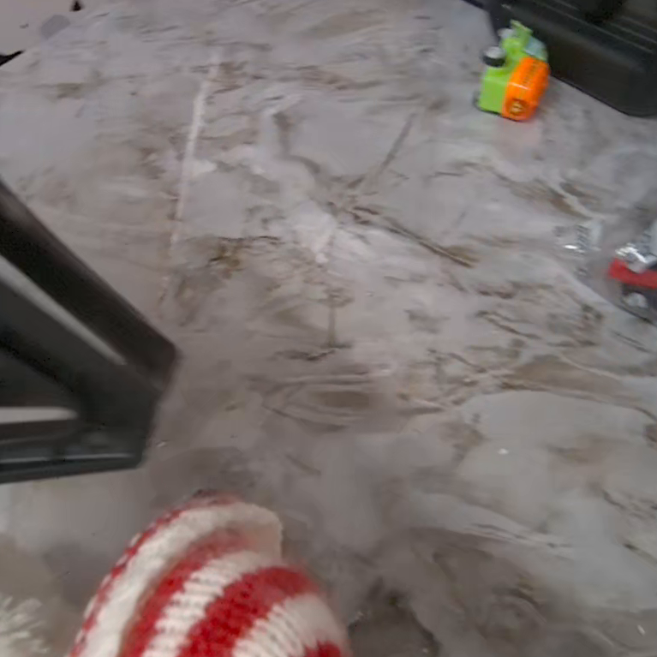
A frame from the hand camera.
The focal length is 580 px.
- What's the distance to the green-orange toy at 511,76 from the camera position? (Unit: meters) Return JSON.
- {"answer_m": 0.328}
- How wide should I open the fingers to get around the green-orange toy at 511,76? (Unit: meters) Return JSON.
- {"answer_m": 0.037}
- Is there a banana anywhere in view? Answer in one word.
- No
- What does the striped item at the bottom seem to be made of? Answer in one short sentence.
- It seems to be made of knitted yarn.
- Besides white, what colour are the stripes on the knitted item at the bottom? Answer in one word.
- Red
